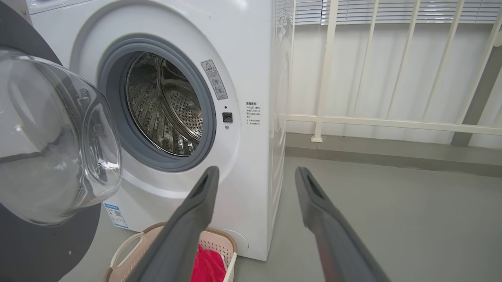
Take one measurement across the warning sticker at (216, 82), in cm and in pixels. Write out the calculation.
Physical span ≈ 8.2 cm
Opposite edges: (206, 60), (223, 98)
Apparent span = sqrt((223 - 206)^2 + (98 - 60)^2) = 42 px
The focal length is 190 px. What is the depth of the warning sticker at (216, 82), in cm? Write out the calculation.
Depth = focal length * physical span / apparent span = 190 * 8.2 / 42 = 37.1 cm
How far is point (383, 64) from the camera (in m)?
1.157
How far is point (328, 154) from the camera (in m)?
1.233
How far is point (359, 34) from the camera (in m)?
1.142
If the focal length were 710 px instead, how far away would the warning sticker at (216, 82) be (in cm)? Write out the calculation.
Depth = focal length * physical span / apparent span = 710 * 8.2 / 42 = 138.6 cm
